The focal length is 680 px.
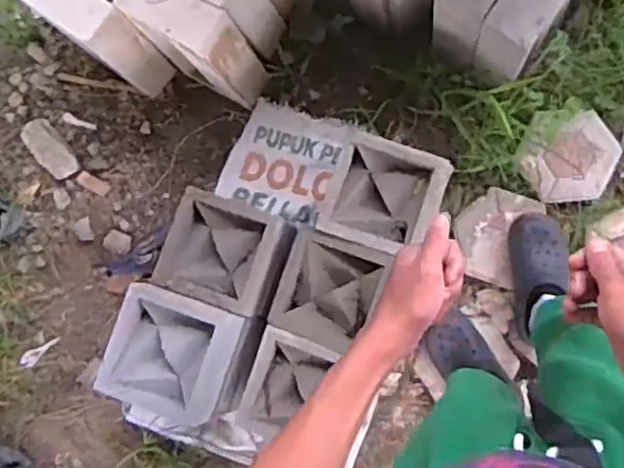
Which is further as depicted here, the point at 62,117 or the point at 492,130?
the point at 62,117

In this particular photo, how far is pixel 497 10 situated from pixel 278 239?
1.865 ft

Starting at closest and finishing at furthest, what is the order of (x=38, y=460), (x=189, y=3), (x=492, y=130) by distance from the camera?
(x=189, y=3)
(x=492, y=130)
(x=38, y=460)

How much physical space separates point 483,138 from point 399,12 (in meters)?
0.321

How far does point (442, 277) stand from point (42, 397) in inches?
52.80

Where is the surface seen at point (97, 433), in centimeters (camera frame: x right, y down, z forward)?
(-51.0, 47.1, 166.9)

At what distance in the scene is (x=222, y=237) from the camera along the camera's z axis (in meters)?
1.332

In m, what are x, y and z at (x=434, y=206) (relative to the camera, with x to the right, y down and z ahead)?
(0.229, -0.054, 1.262)

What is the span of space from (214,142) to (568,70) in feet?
2.657

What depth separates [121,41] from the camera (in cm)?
131.6

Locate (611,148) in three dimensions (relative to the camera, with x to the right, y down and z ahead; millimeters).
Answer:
(630, -183, 1407)

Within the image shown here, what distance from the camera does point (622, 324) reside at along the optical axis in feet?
1.824

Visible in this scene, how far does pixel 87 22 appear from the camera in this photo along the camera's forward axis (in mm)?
1266

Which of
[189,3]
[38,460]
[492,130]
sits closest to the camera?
[189,3]

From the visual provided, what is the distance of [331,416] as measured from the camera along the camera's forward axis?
0.546m

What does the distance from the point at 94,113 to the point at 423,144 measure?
794mm

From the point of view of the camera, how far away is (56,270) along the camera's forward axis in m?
1.677

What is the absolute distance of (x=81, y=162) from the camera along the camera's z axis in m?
1.661

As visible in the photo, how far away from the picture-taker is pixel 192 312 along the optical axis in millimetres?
1216

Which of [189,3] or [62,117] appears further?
[62,117]

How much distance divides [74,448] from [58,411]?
0.100m

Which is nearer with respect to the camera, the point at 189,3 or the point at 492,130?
the point at 189,3

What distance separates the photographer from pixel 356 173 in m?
1.291
